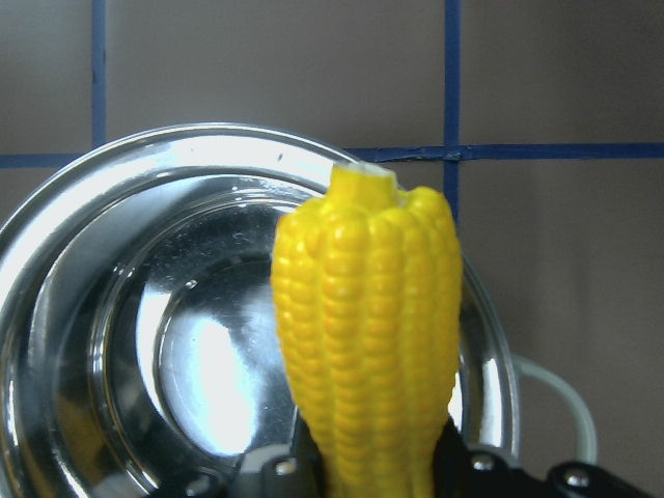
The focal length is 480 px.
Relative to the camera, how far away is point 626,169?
0.314m

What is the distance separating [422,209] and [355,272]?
0.022 meters

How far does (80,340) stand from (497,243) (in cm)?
25.8

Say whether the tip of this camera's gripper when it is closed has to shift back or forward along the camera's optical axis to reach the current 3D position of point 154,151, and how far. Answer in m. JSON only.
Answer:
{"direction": "forward", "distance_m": 0.046}

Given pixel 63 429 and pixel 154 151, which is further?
pixel 63 429

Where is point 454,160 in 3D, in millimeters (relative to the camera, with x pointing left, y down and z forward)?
(-81, -60, 321)

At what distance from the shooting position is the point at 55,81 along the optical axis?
33.8cm

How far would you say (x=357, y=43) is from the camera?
0.324 m

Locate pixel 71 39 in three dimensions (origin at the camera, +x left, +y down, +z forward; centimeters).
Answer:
(18.4, -14.8, 33.7)

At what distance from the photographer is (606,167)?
12.39 inches

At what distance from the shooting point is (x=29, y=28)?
338mm

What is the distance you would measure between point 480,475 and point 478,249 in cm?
22.8

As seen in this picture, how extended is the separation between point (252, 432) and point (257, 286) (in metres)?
0.091

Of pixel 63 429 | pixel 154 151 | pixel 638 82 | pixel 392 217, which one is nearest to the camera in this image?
pixel 392 217

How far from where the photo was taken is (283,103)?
32.8 cm

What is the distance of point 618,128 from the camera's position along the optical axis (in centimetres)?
31.4

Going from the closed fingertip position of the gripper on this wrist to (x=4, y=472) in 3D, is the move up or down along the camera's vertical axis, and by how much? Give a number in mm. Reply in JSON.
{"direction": "down", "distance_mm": 42}

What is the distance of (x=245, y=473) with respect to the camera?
11.3cm

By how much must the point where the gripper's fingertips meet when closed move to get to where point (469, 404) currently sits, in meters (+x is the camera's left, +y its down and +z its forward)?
(-0.045, 0.007, 0.042)

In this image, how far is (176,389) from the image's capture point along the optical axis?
302 millimetres

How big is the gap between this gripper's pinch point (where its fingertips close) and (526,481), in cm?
6.0

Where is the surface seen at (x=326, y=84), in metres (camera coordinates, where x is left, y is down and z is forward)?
(0.005, -0.112, 0.326)

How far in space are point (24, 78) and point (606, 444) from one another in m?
0.471

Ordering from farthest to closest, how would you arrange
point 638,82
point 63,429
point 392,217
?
point 638,82, point 63,429, point 392,217

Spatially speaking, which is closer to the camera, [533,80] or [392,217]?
[392,217]

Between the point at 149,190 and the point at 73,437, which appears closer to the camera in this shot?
the point at 149,190

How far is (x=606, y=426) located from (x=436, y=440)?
250mm
